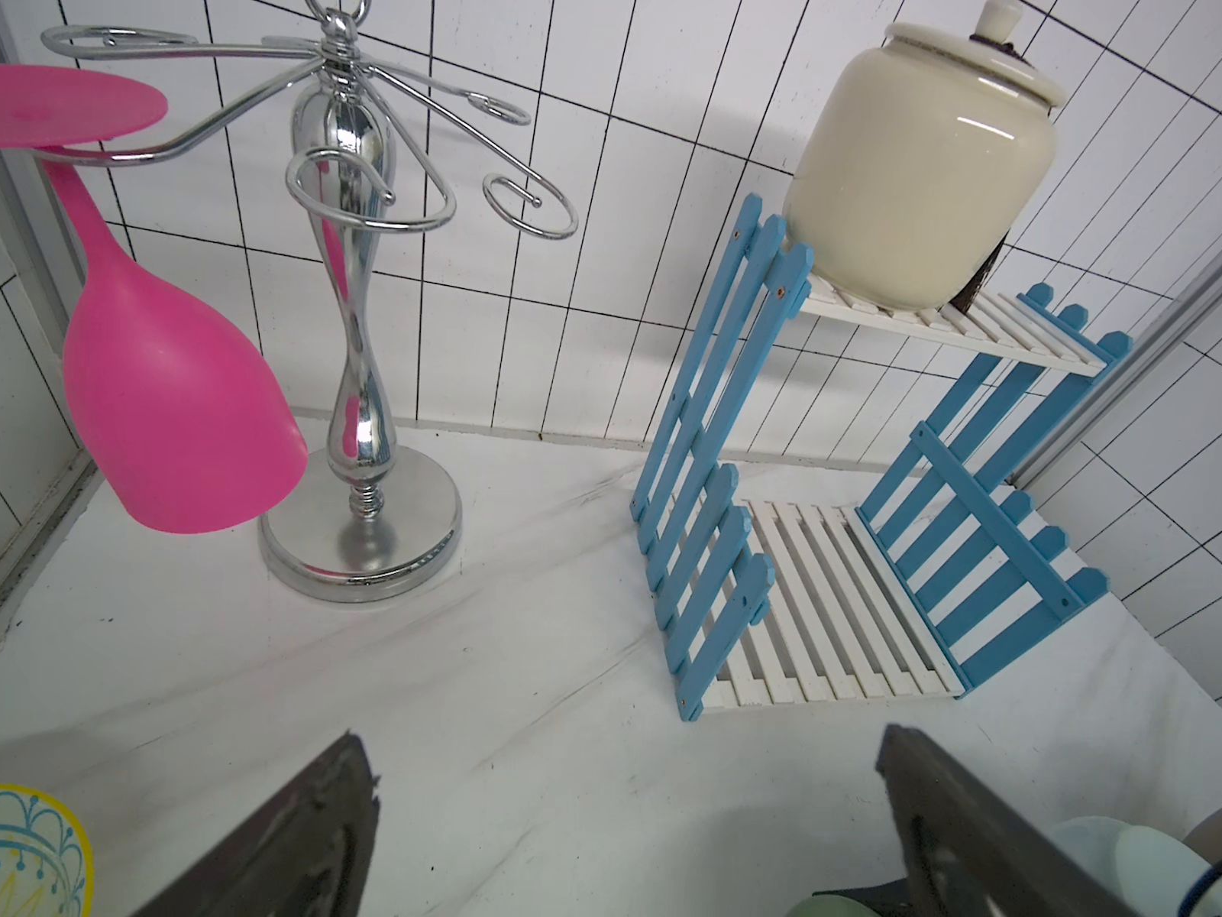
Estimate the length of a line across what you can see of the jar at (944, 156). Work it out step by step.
Real span ≈ 11.7 cm
Opposite edges: (836, 83), (1022, 208)
Span in pixels = √((1022 - 836)² + (208 - 83)²) = 224 px
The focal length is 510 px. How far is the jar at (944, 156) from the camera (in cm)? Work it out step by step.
Depth = focal length · real span / span in pixels = 510 · 11.7 / 224 = 26.6 cm
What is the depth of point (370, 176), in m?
0.245
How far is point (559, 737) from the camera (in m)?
0.352
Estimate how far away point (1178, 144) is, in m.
0.518
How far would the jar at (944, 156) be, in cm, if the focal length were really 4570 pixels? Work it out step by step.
Depth = focal length · real span / span in pixels = 4570 · 11.7 / 224 = 238.7 cm
